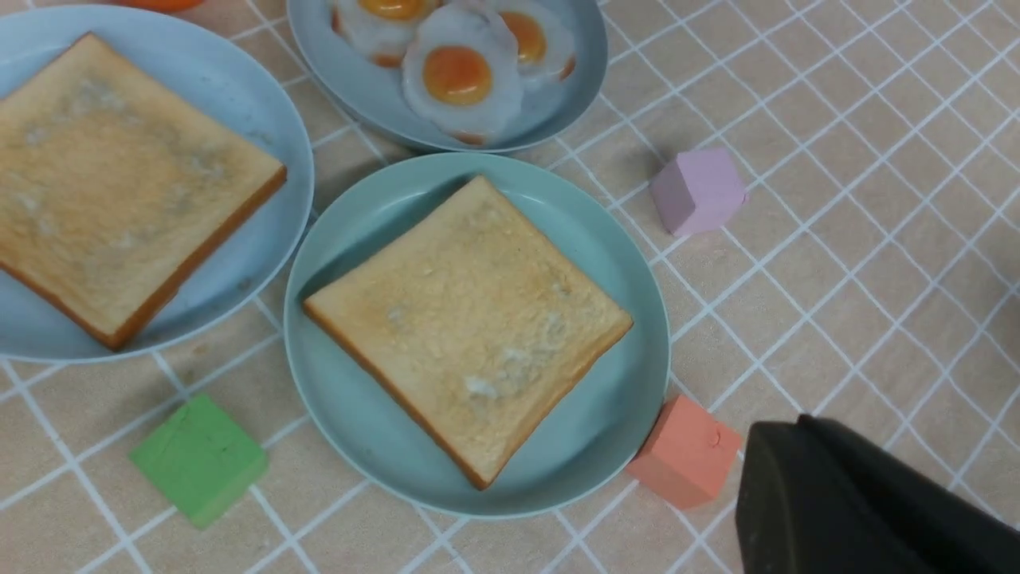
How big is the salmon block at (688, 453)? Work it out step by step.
Real size ≈ 4.6 cm
Endpoints: (661, 498), (712, 416)
Size in the image = √((712 − 661)² + (498 − 416)²) = 97 px
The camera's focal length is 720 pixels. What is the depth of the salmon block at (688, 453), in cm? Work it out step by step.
Depth = focal length × real size ÷ size in the image = 720 × 4.6 ÷ 97 = 34.1 cm
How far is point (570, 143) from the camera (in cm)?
42.4
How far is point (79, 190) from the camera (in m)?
0.319
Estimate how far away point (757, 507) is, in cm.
10.5
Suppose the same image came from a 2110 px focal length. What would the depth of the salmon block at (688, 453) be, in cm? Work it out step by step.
Depth = focal length × real size ÷ size in the image = 2110 × 4.6 ÷ 97 = 100.1 cm
